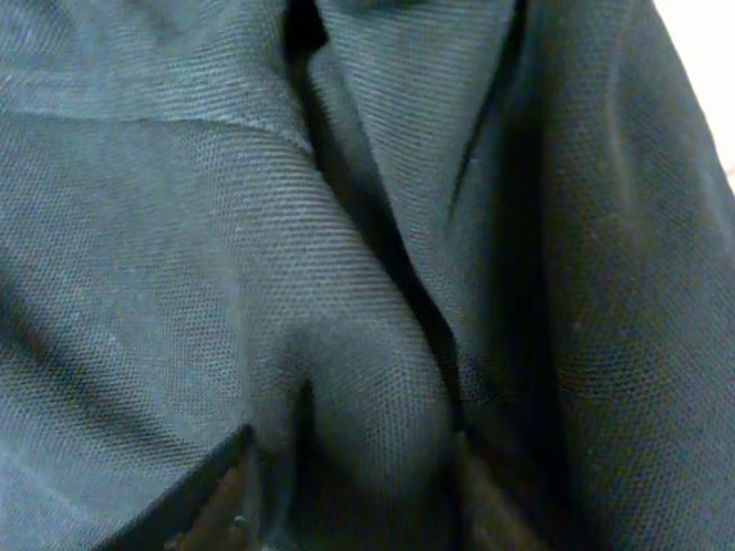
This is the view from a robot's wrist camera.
Q1. What distance is the spot at (389, 340) from the camera at (cm)?
A1. 8.6 cm.

Q2. How far off is the spot at (708, 254) from whoever took this picture (cm)?
A2. 7.4 cm.

Q3. For this image, determine the depth of the spot at (314, 479). Report lengths in cm.
A3. 9.0 cm.

Q4. How far back from the lens is the spot at (414, 270) (cm)?
A4. 9.2 cm.

